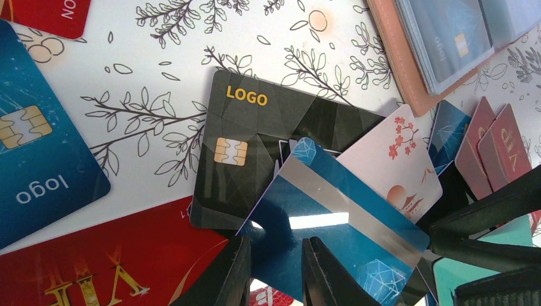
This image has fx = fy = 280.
<question>what vertical direction in the picture gets the gripper away from the black card located at (x=261, y=115), down or up?</question>
<answer>down</answer>
<question>Which direction in the image, down or up, should the blue card located at (x=318, y=203) be moved toward the black card located at (x=261, y=115)?</question>
<answer>up</answer>
<question>Assuming the gripper does not move, does the blue card located at (x=318, y=203) need to slide leftward to line up with it?</question>
<answer>Yep.</answer>
